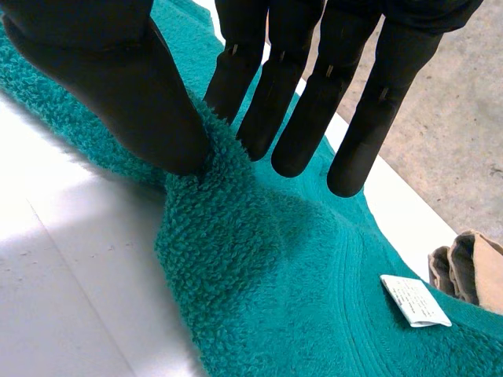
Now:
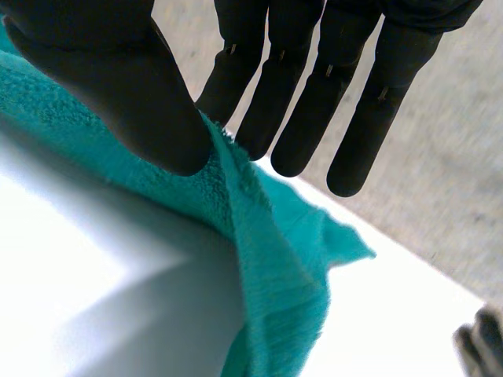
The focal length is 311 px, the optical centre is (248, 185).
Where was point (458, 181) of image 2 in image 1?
[486, 131]
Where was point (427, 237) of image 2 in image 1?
[436, 182]
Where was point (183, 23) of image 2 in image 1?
out of view
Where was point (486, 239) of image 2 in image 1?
[495, 194]
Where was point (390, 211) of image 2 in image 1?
[408, 151]
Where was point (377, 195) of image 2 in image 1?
[399, 133]
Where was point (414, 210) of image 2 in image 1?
[432, 153]
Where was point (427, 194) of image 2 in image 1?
[450, 139]
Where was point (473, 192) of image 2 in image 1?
[498, 144]
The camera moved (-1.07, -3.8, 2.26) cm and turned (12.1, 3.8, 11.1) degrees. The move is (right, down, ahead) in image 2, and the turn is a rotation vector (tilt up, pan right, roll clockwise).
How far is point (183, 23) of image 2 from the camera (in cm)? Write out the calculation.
Match in image 1: out of view, so can't triangulate
Estimated depth ≈ 69.7 cm
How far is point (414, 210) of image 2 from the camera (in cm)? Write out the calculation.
Match in image 1: (432, 153)
Lens distortion: small
Without the rotation = (432, 153) rotated by (-12.1, -3.8, -11.1) degrees = (401, 187)
Disparity in y = 187 − 210 = -23 px
Pixels from centre = 187 − 185 = 2 px
Depth = (focal length × move down − pixels from centre × move ahead) / disparity = (311 × (-3.8) − 2 × 2.26) / (-23) = (-1181.8 − 4.52) / (-23) = -1186.32 / (-23) = 51.6 cm
